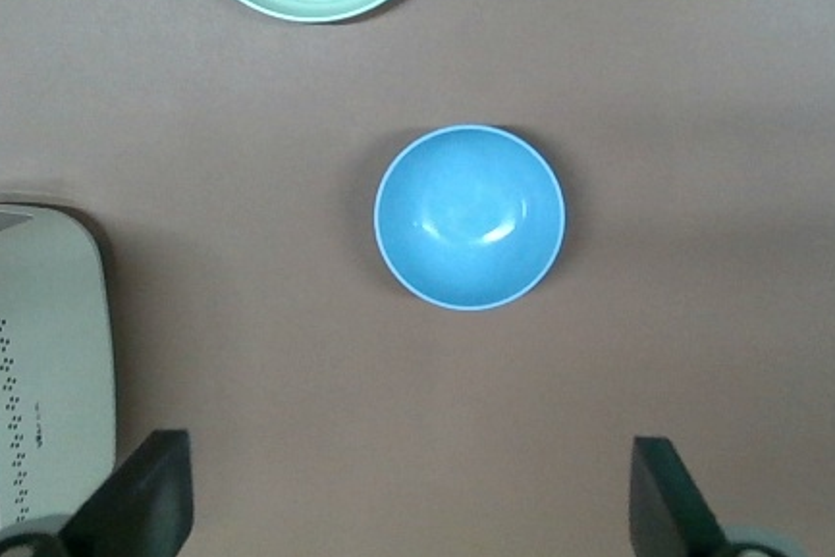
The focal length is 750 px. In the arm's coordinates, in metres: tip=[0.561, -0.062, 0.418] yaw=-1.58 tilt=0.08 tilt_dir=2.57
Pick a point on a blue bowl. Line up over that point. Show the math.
Blue bowl: pixel (467, 197)
Where the gripper would land: (468, 193)
Gap right in the picture: about -0.001 m
Gap up in the picture: about -0.004 m
Picture right, in the arm's axes = (cos(yaw), sin(yaw)) = (cos(-1.58), sin(-1.58)) = (-0.009, -1.000)
Picture up, in the arm's axes = (-sin(yaw), cos(yaw)) = (1.000, -0.009)
Move = gap right * picture right + gap up * picture up = -0.001 * (-0.009, -1.000) + (-0.004) * (1.000, -0.009) = (-0.004, 0.001) m
Target = tip + move = (0.561, -0.062) + (-0.004, 0.001) = (0.557, -0.061) m
Length of the move = sqrt((-0.004)^2 + 0.001^2) = 0.004 m
Lined up already (within 0.02 m)? 0.004 < 0.02, so yes
